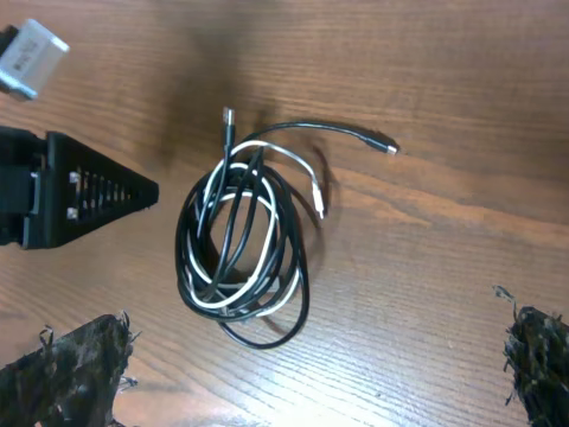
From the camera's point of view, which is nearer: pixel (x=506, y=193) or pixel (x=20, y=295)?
pixel (x=506, y=193)
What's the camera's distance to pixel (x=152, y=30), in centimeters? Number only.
43.6
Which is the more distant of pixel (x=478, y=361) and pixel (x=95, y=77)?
pixel (x=95, y=77)
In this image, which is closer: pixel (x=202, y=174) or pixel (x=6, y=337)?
pixel (x=202, y=174)
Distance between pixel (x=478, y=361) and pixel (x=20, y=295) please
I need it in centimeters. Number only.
46.1
